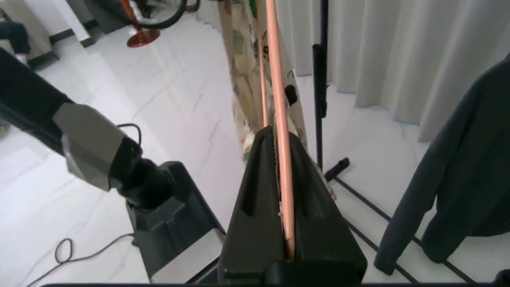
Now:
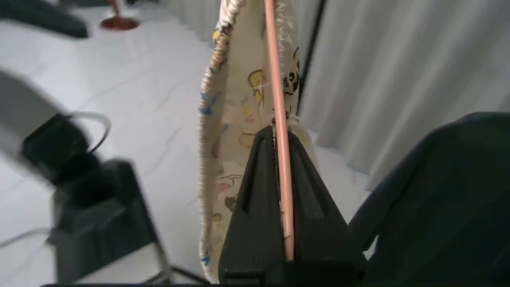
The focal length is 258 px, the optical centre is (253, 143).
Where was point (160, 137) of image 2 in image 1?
[203, 134]
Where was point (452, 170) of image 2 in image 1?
[498, 104]
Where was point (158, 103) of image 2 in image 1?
[194, 103]
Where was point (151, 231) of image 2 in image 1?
[211, 218]
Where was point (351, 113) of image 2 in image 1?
[388, 65]
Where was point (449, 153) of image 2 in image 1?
[491, 87]
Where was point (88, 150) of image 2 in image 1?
[142, 158]
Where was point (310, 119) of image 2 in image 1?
[343, 83]
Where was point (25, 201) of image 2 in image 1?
[108, 213]
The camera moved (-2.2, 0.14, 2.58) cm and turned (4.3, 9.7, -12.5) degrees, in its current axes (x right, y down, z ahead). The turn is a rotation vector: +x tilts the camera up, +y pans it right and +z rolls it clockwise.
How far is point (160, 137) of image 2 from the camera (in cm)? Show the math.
In image 1: (203, 134)
Lens distortion: small
With the camera's turn undone = (203, 134) rotated by (-4.3, -9.7, 12.5) degrees = (157, 137)
Parallax in x = 157 - 160 = -3 px, too small to triangulate
Depth ≈ 162.6 cm
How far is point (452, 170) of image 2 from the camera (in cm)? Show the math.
In image 1: (498, 104)
Lens distortion: too large to triangulate
Depth ≈ 41.3 cm
